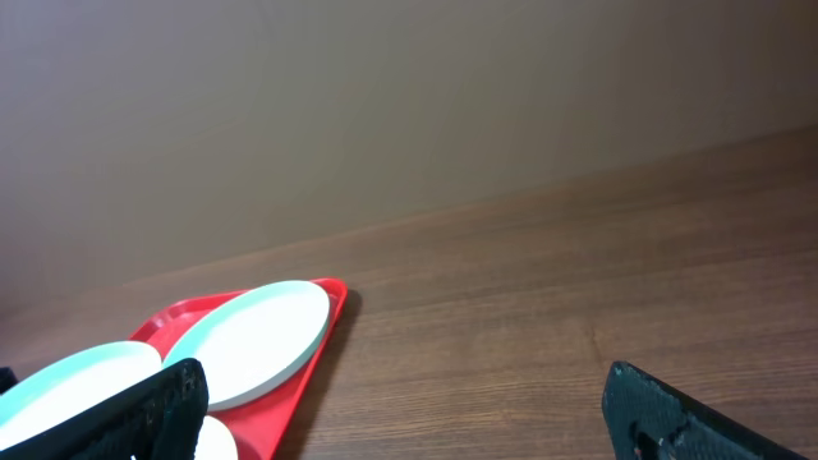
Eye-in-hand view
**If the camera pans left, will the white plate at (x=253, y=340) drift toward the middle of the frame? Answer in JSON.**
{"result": "yes"}

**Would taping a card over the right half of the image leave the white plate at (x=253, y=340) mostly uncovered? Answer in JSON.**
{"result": "yes"}

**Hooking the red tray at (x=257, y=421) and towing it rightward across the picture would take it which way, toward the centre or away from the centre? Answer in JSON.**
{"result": "toward the centre"}

